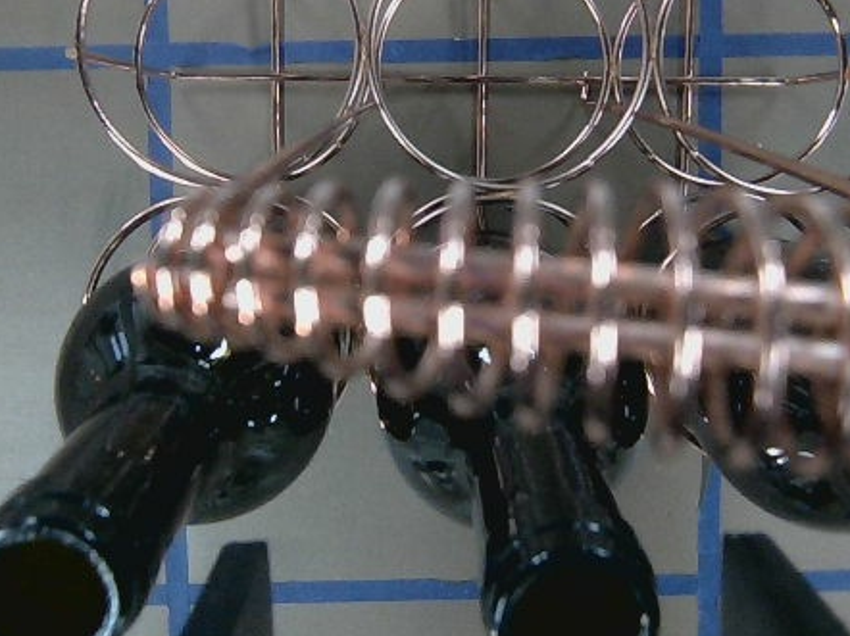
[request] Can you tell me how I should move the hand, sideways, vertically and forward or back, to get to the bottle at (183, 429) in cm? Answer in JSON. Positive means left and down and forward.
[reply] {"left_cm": 6.0, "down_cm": -2.0, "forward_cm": 1.8}
